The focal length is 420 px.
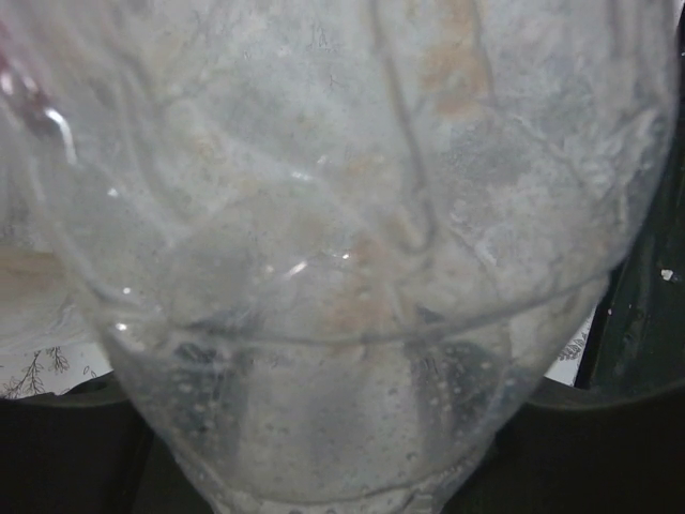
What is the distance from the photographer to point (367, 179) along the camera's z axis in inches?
9.04

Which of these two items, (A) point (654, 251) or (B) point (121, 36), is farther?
(B) point (121, 36)

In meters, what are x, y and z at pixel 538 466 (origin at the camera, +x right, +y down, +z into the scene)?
(0.030, 0.030, 0.061)

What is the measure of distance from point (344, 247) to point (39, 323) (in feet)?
0.574

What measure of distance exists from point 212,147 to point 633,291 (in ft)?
0.787

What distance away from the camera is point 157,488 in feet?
0.269

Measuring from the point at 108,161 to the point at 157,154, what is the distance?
28mm

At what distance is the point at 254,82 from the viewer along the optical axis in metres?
0.239

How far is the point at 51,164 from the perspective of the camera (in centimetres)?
23.8

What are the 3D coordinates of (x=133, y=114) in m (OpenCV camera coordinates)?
(-0.115, -0.084, 0.237)

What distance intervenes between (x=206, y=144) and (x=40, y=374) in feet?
0.514

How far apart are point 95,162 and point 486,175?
0.219m

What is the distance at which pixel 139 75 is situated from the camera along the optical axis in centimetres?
23.7

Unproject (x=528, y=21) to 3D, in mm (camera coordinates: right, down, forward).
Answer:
(108, -133, 231)

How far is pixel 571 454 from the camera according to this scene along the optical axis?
2.19 inches

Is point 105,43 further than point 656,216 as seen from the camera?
Yes

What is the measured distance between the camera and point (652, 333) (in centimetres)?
21.3

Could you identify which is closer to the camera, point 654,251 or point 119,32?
point 654,251

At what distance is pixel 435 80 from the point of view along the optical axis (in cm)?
23.1

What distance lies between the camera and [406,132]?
22.9 centimetres

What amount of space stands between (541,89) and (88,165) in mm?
255
